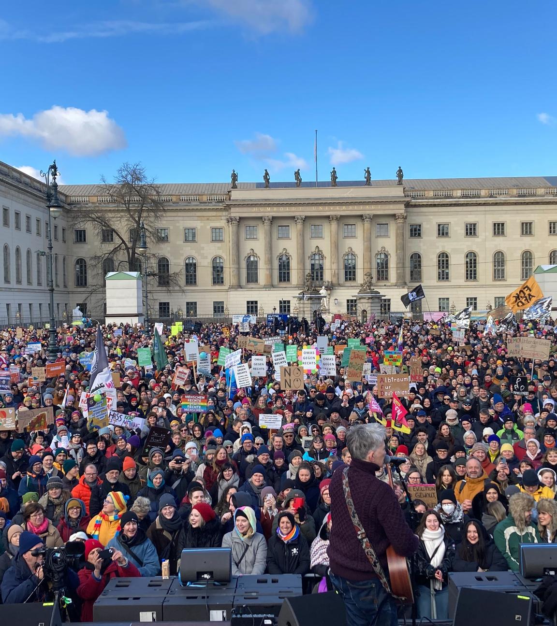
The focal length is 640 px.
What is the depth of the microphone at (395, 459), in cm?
521.5
